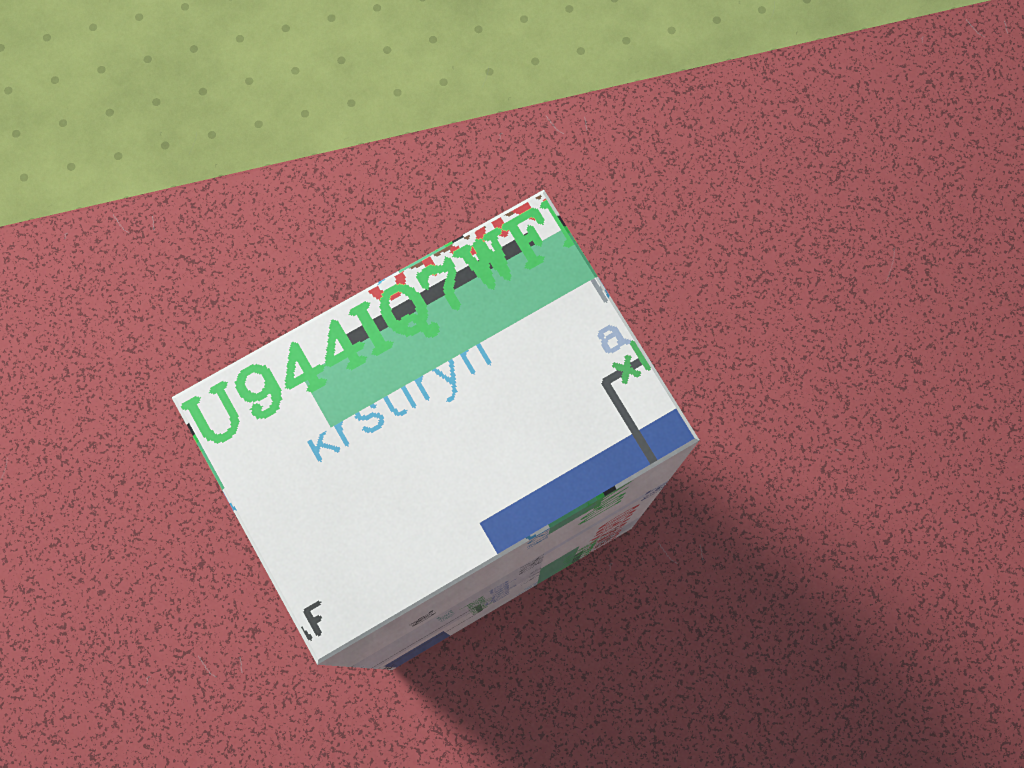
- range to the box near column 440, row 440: 0.296 m
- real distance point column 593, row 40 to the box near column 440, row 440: 0.963 m
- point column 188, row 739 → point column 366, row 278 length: 0.166 m
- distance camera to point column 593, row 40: 1.204 m
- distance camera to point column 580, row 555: 0.451 m
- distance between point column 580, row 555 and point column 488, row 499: 0.163 m
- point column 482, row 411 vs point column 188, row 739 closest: Point column 482, row 411
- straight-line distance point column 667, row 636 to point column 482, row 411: 0.194 m
